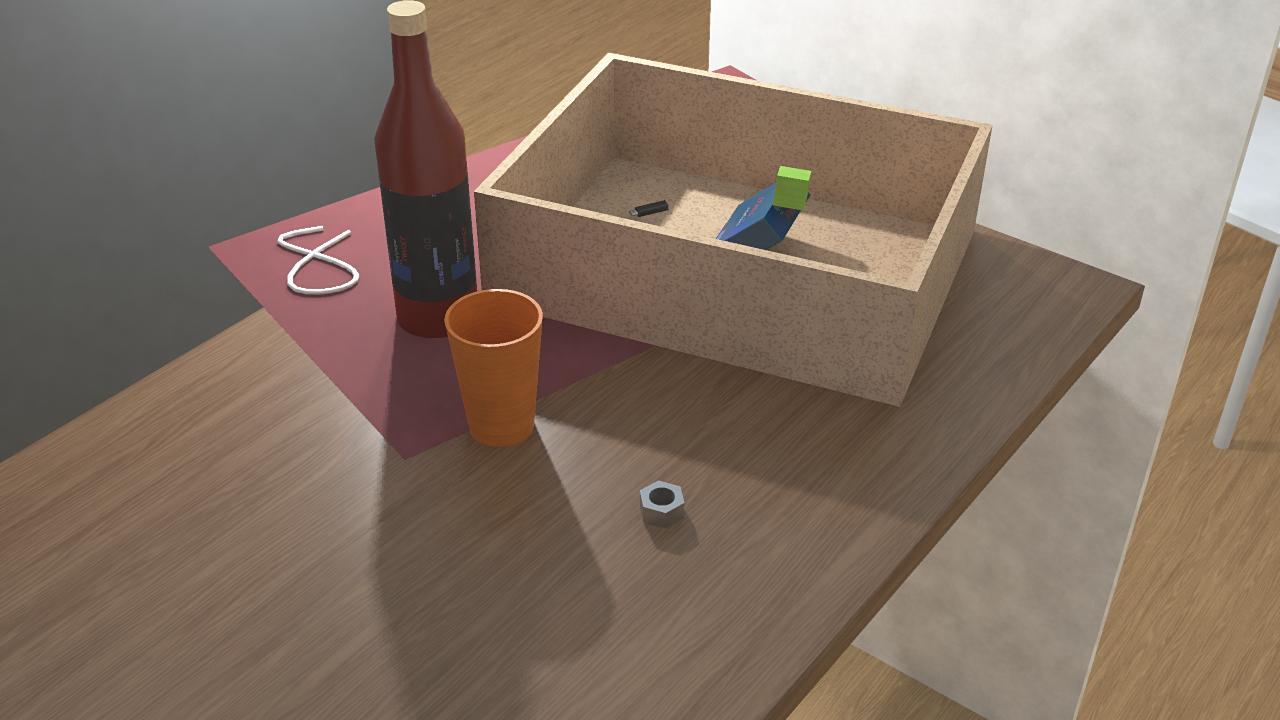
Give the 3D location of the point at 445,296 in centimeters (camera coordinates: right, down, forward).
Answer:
(-17.3, -5.6, 126.8)

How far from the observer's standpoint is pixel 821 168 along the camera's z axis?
4.766 feet

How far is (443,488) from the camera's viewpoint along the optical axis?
3.731 ft

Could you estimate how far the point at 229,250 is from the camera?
4.611 ft

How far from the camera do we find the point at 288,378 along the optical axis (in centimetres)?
124.7

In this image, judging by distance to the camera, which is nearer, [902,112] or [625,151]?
[902,112]

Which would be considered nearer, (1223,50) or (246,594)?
(246,594)

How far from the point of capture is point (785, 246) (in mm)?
1409

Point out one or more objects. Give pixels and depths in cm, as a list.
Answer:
- nut (665, 497): 112.0 cm
- cup (496, 367): 111.4 cm

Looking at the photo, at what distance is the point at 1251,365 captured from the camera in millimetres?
2458

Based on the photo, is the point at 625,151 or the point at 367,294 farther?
the point at 625,151

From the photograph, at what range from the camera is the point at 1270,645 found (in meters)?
2.213

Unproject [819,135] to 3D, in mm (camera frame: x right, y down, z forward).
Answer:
(180, -225, 1432)

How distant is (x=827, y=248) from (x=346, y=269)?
0.469m

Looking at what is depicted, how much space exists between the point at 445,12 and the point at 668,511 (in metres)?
3.193

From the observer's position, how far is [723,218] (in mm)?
1449

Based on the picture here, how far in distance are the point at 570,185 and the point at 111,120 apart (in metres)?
0.511

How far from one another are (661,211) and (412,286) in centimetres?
30.9
